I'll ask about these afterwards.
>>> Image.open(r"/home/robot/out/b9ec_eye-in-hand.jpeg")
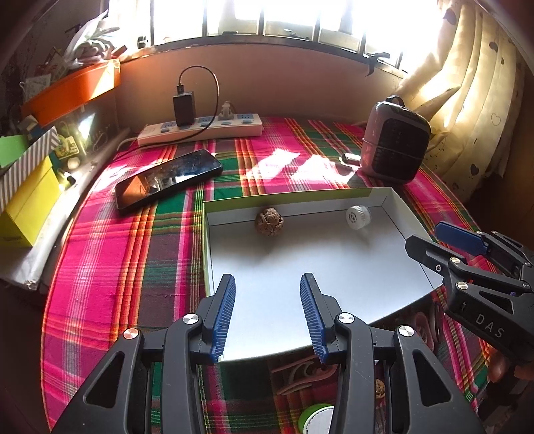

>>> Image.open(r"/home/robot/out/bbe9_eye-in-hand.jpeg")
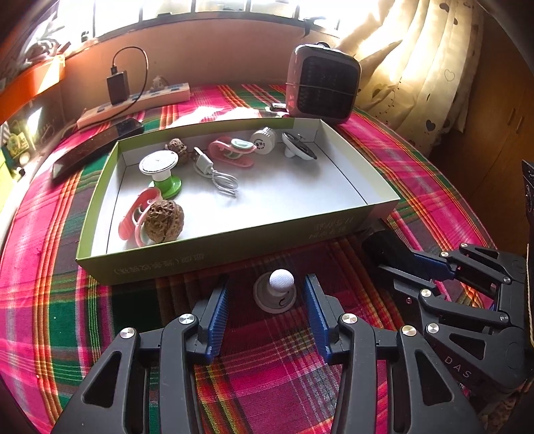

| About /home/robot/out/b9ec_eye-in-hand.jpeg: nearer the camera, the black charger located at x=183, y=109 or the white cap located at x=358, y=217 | the white cap |
